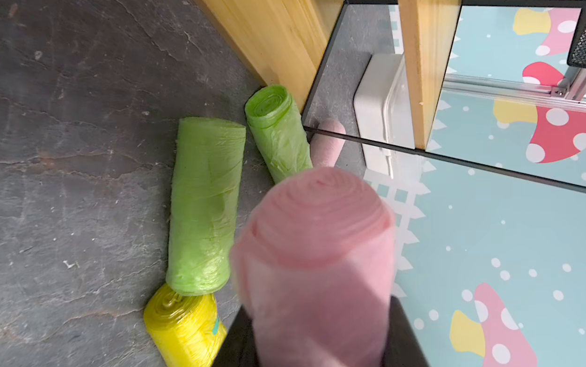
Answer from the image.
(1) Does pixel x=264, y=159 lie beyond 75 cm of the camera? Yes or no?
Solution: no
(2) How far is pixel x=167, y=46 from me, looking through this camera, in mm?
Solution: ~234 mm
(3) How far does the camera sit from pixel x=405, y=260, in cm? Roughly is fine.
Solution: ~75 cm
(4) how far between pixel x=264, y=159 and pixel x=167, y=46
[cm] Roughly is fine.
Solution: ~15 cm
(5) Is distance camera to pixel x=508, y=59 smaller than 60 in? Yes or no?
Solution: yes
